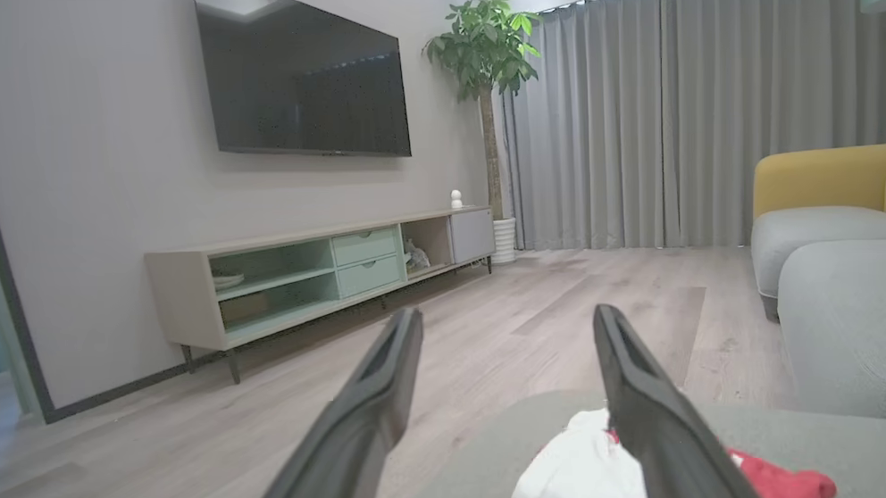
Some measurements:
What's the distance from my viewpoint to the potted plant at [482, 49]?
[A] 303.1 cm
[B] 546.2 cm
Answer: [A] 303.1 cm
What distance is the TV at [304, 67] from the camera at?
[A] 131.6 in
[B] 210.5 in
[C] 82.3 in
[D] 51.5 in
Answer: [C] 82.3 in
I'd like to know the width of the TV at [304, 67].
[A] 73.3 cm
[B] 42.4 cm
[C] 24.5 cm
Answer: [A] 73.3 cm
